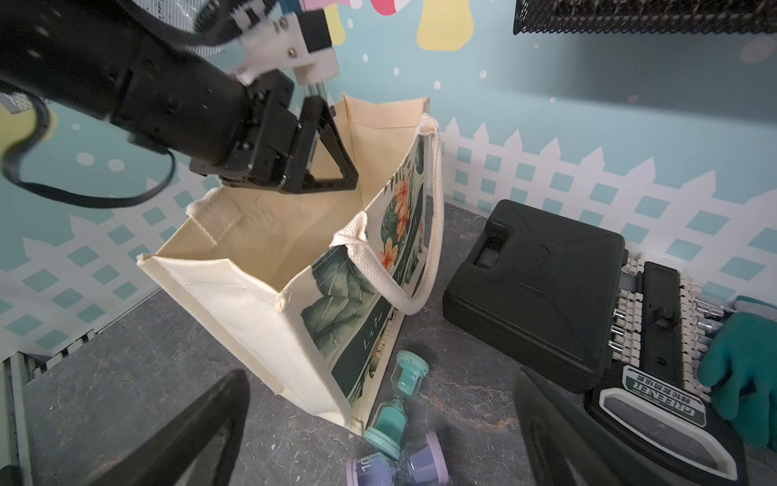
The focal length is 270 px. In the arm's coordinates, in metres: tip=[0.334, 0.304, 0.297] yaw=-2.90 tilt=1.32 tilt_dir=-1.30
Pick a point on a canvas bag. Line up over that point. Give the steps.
Canvas bag: pixel (300, 277)
Going straight down, the gripper lands: below the picture
Error right in the picture ~ -0.055 m
Error up in the picture ~ 0.072 m
Picture right, in the arm's axes = (cos(yaw), sin(yaw)) = (cos(-2.90), sin(-2.90)) = (-0.971, -0.239)
Picture up, in the arm's axes = (-sin(yaw), cos(yaw)) = (0.239, -0.971)
Move = error right * picture right + error up * picture up = -0.055 * (-0.971, -0.239) + 0.072 * (0.239, -0.971) = (0.071, -0.057) m
Target = tip + move = (0.334, 0.304) + (0.071, -0.057) = (0.405, 0.247) m
Distance to move = sqrt(0.071**2 + (-0.057)**2) = 0.091 m
Already lined up (within 0.02 m)? 0.091 >= 0.02, so no
